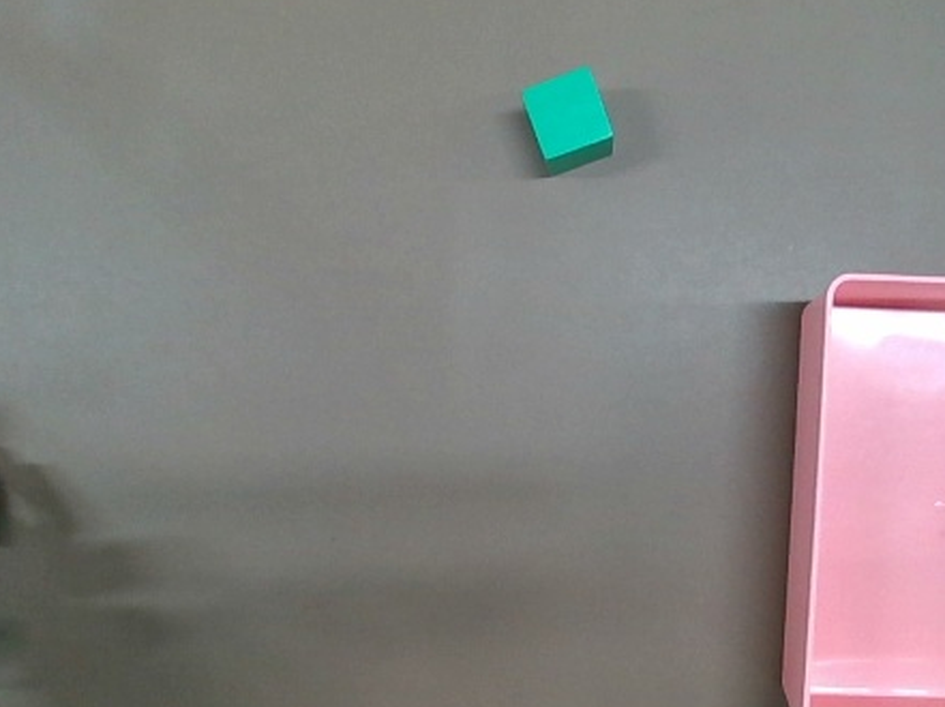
Find the true width of the green cube @ (564, 108). I need it in cm. Leave out the unit. 4.9
Give the depth of the green cube @ (564, 108) relative to the camera. I need it in cm. Leave out the unit. 54.4
